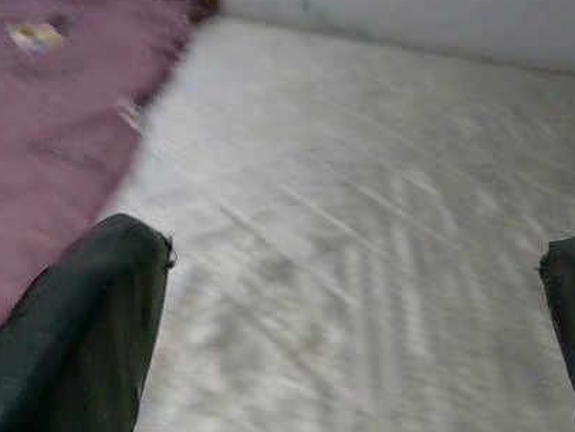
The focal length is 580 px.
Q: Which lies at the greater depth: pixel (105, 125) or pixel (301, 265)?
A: pixel (105, 125)
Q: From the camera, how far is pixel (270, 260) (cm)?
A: 65.3
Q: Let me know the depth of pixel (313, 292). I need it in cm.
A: 62.1
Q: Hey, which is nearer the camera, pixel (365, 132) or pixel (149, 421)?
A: pixel (149, 421)
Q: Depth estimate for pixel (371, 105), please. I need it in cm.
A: 104.6
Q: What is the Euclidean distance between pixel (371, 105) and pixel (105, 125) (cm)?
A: 47.3
